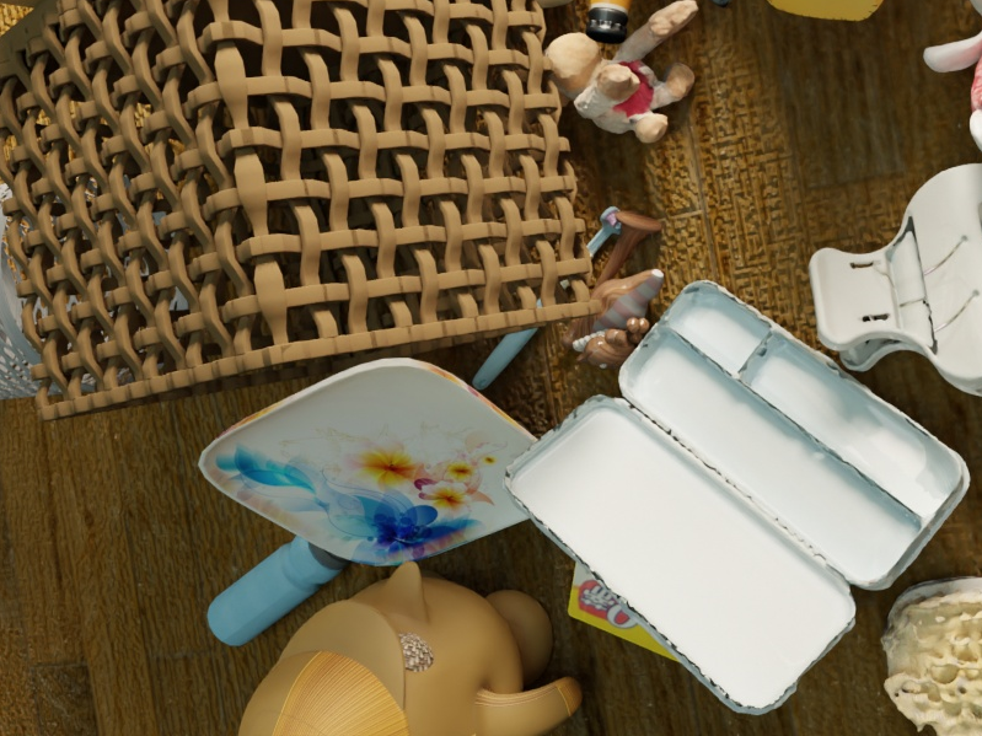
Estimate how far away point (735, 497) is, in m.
0.601
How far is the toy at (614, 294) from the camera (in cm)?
70.3
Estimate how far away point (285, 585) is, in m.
0.779
